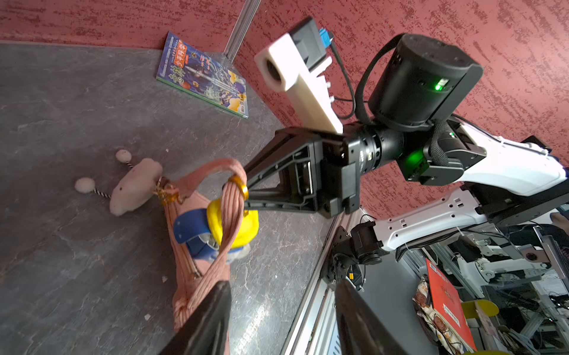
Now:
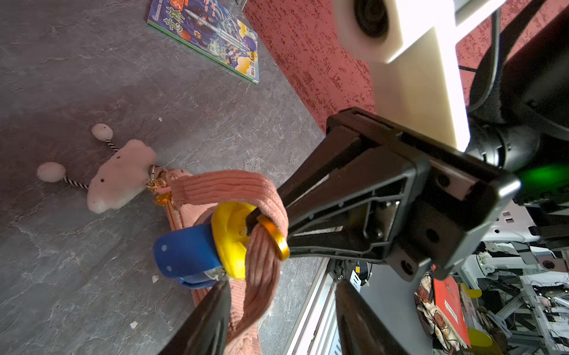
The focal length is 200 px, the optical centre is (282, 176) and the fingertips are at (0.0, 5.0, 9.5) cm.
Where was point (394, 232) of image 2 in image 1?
[314, 185]
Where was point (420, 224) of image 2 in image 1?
[327, 176]
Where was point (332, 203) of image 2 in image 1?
[271, 165]
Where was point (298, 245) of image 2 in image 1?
[257, 199]
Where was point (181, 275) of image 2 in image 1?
[186, 239]
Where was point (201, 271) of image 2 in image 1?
[198, 234]
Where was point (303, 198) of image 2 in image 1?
[256, 168]
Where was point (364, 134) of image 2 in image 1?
[290, 133]
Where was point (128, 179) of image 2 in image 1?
[140, 186]
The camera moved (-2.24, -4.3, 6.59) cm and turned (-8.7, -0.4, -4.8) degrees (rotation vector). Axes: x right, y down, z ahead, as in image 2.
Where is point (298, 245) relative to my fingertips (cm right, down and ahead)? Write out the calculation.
Match in image 1: (257, 199)
Lens distortion: small
Corrected for the turn = (257, 199) rotated by (8.7, 0.4, 4.8) degrees = (258, 166)
Shift in y = 166 - 245 = -79 px
Pixels from centre = 166 - 176 = -10 px
Depth = (focal length * move down - pixels from centre * move ahead) / shift = (200 * (-4.3) - (-10) * 6.59) / (-79) = (-860 - (-65.9)) / (-79) = -794.1 / (-79) = 10.1 cm
Right of the camera: about 0.8 cm
Down from the camera: about 3.3 cm
From the fingertips = (right, down, depth) - fingertips = (0.8, 3.3, 10.1) - (0.0, 5.0, 9.5) = (0.8, -1.7, 0.6) cm
Between the fingers? maybe
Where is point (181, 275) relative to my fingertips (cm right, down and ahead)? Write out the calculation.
Match in image 1: (186, 239)
Lens distortion: small
Corrected for the turn = (186, 239) rotated by (8.7, 0.4, 4.8) degrees = (187, 199)
Shift in y = 199 - 275 = -76 px
Pixels from centre = 199 - 176 = 23 px
Depth = (focal length * move down - pixels from centre * move ahead) / shift = (200 * (-4.3) - 23 * 6.59) / (-76) = (-860 - 151.57) / (-76) = -1011.57 / (-76) = 13.3 cm
Right of the camera: about -6.7 cm
Down from the camera: about 6.2 cm
From the fingertips = (right, down, depth) - fingertips = (-6.7, 6.2, 13.3) - (0.0, 5.0, 9.5) = (-6.7, 1.2, 3.8) cm
Between the fingers? no
